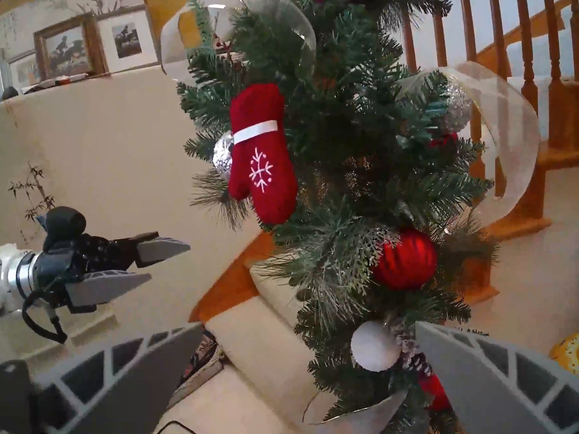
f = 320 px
### As a shutter curtain closes across the frame starting from the right, which is hidden last, the ornament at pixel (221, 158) or the white ball at pixel (374, 346)?
1: the ornament 2: the white ball
1

### Which way, right or left in the image, would the mitten be shoved if the red ball at pixel (405, 266) were pushed straight into it?
1: left 2: right
1

### Which has less clearance from the photo's top edge, the mitten or the white ball at pixel (374, 346)?
1: the mitten 2: the white ball
1

### Once the picture is rotated 180 degrees, which would have the smaller top-origin y pixel value, the white ball at pixel (374, 346) or the mitten?
1: the white ball 2: the mitten
1

### If the ornament were packed so it is in the same image column as the red ball at pixel (405, 266), would that mean pushing it left?
1: no 2: yes
1

### Picture this frame reflected across its horizontal center line. On which side of the white ball at pixel (374, 346), right or left, does the mitten land?
1: left 2: right
1

